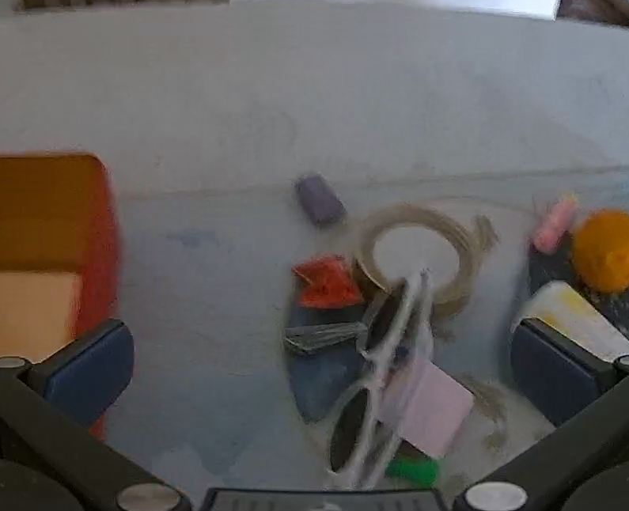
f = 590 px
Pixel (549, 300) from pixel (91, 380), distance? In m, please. 0.255
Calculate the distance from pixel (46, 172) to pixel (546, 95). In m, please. 0.444
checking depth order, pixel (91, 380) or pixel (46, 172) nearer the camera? pixel (91, 380)
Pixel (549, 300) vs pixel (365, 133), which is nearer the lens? pixel (549, 300)
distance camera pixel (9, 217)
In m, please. 0.352
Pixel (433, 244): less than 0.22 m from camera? No
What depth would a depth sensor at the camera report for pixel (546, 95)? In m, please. 0.525
